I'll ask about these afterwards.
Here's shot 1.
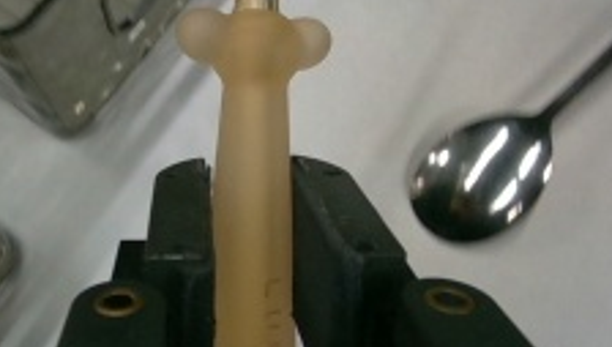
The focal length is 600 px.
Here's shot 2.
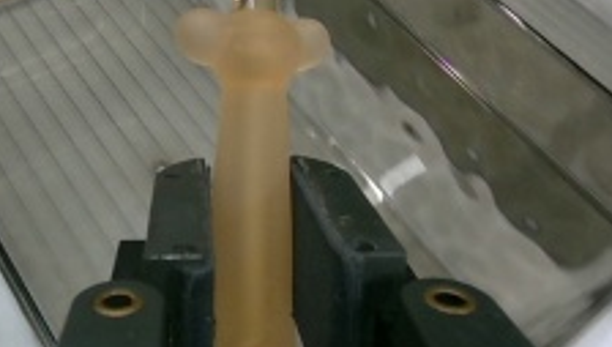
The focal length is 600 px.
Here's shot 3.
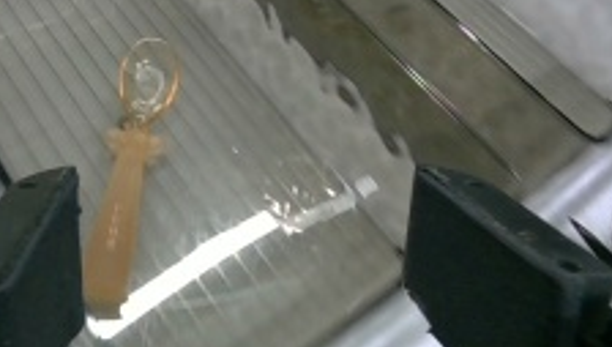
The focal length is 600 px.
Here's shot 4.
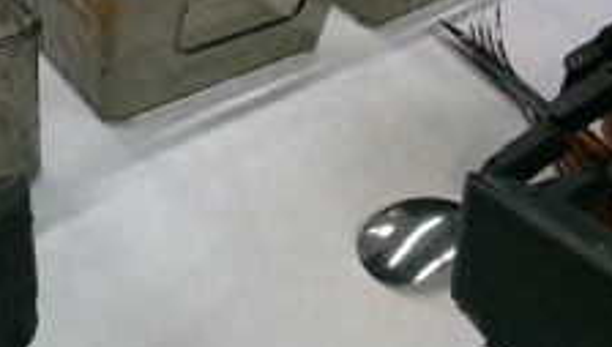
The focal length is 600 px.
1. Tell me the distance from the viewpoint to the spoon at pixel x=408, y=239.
10.5 inches.
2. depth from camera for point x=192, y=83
11.6 inches.
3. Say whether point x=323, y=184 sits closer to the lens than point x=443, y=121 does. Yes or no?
Yes.
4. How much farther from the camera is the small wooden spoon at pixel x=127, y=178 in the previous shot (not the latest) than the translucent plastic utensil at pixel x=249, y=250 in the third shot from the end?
5.9 inches.
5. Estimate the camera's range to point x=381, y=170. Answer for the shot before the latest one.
10.6 inches.
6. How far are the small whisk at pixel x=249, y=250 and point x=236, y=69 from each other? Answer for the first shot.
1.0 inches.
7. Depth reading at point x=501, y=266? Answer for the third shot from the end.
10.2 inches.
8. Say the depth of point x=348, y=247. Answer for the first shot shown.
3.0 inches.
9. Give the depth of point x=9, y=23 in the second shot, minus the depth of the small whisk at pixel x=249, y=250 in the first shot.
6.9 inches.
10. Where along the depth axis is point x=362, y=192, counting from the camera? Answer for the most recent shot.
11.3 inches.
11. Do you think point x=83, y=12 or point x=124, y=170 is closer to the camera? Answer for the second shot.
Point x=124, y=170.
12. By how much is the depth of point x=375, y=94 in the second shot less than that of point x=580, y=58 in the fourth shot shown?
2.0 inches.
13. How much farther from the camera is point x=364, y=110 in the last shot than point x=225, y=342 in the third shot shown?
4.1 inches.
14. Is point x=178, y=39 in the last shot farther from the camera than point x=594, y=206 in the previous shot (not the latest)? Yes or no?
No.
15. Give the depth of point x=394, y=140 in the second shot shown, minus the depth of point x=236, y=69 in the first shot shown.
6.1 inches.
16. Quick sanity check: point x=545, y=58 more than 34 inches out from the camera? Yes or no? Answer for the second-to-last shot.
No.
